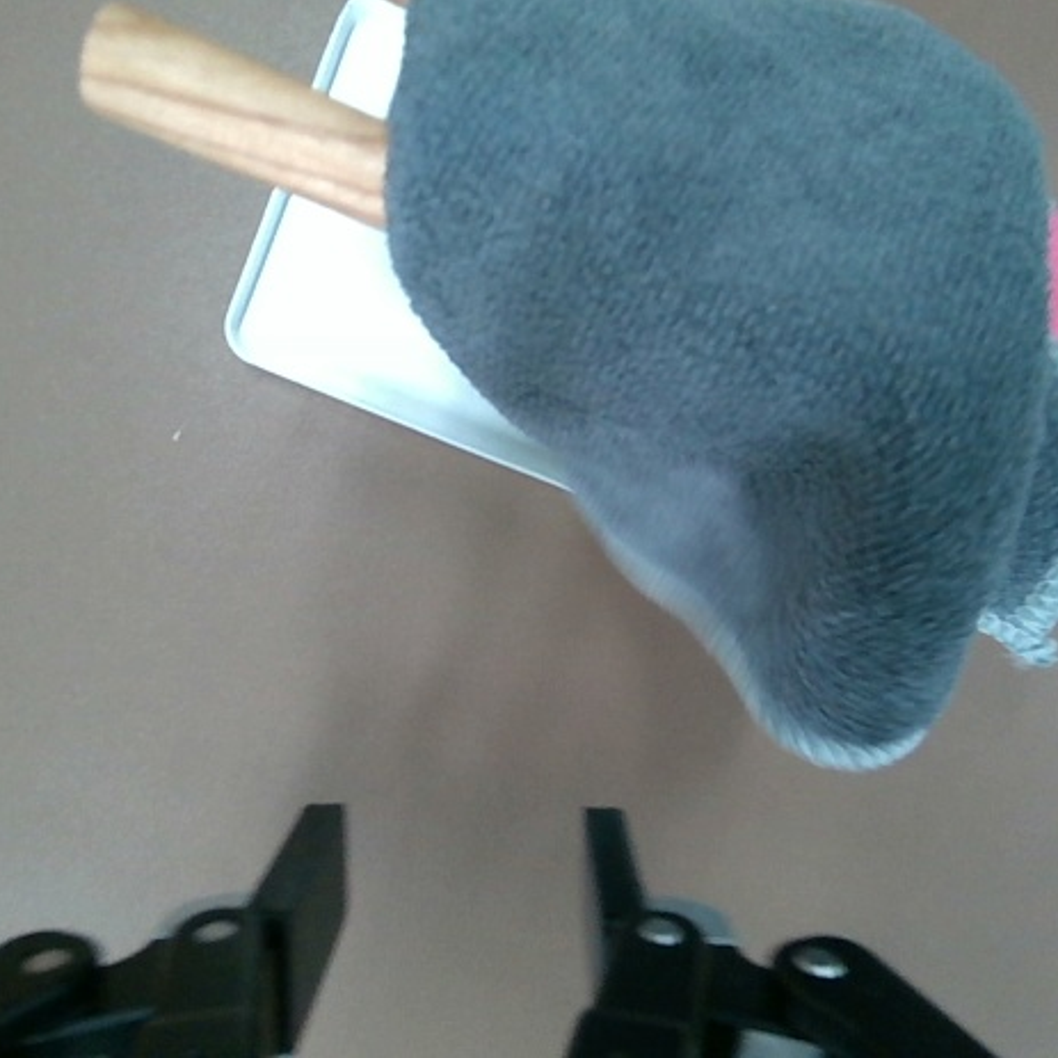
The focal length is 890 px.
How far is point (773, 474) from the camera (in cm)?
9.9
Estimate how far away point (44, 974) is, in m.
0.104
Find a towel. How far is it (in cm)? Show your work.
Location: (741, 350)
Edges: (555, 454), (1007, 87)
Apparent size = sqrt((1007 - 555)**2 + (454 - 87)**2) = 582 px
Physical size ~ 6.1 cm
Distance from the camera = focal length * physical size / apparent size = 890 * 6.1 / 582 = 9.3 cm
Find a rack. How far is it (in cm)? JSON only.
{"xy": [238, 117], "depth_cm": 11.5}
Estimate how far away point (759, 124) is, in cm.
9.1
